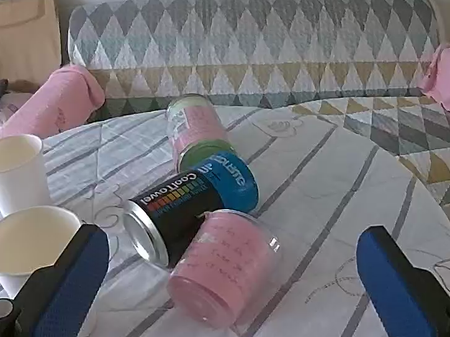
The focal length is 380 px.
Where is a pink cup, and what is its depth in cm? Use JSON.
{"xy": [225, 265], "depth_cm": 24.1}
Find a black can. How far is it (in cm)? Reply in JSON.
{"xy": [163, 220], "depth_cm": 28.8}
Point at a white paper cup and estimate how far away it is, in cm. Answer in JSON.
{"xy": [22, 164], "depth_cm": 30.1}
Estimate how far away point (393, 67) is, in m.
1.49
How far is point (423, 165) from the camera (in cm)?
106.1
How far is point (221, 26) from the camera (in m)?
1.43
